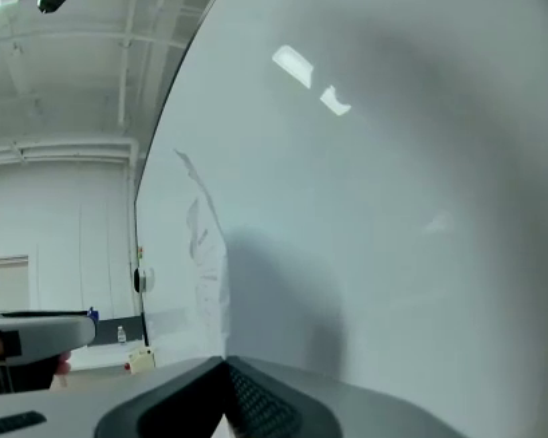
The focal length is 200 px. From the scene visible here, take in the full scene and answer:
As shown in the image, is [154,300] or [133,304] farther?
[133,304]

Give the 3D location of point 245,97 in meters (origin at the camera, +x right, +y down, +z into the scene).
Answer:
(-0.023, -0.124, 0.196)

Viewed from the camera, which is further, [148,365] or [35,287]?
[35,287]

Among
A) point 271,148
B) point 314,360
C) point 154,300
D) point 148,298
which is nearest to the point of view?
point 314,360

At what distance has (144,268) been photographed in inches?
25.61

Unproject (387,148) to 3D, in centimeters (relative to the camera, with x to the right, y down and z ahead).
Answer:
(6.2, -3.9, 10.8)

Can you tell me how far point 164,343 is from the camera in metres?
0.450

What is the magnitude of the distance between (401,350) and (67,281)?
7.570 feet

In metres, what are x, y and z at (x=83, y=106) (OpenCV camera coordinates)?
(-2.120, -1.512, 1.665)

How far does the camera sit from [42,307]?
0.952m

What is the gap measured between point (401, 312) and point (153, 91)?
2.577 m

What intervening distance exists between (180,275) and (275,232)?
0.842ft

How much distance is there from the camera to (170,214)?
0.371 m

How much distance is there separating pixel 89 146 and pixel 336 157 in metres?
2.537

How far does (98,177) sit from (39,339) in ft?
8.096

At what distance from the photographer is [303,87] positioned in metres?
0.146

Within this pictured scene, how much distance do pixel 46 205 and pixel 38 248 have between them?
0.470m

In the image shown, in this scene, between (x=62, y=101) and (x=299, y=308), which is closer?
(x=299, y=308)

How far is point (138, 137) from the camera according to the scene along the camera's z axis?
2.085 m

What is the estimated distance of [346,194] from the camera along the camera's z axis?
0.126 meters

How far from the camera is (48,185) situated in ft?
4.402

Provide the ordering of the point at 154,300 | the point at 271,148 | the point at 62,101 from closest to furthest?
the point at 271,148, the point at 154,300, the point at 62,101

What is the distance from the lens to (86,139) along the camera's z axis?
4.840ft
